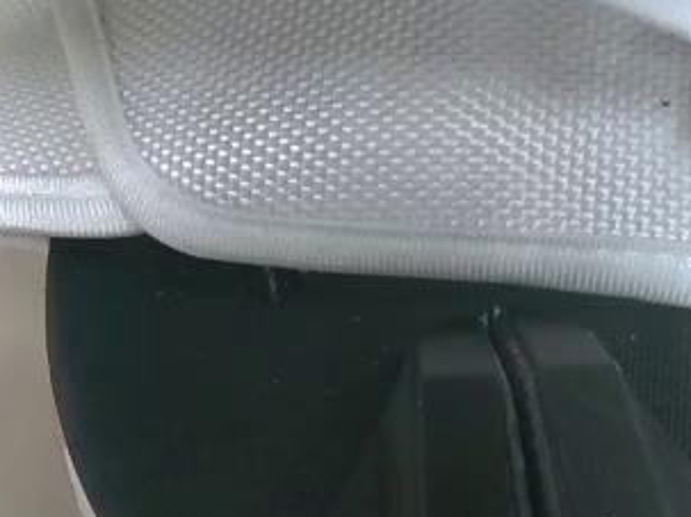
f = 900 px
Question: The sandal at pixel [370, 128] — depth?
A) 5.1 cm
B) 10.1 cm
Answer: B) 10.1 cm

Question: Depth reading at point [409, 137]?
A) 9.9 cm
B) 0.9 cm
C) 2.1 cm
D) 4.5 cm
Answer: A) 9.9 cm

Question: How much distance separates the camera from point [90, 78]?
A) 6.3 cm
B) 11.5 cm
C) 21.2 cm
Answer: B) 11.5 cm

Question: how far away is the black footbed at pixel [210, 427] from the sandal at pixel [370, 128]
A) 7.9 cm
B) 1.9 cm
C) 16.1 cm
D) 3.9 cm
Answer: D) 3.9 cm

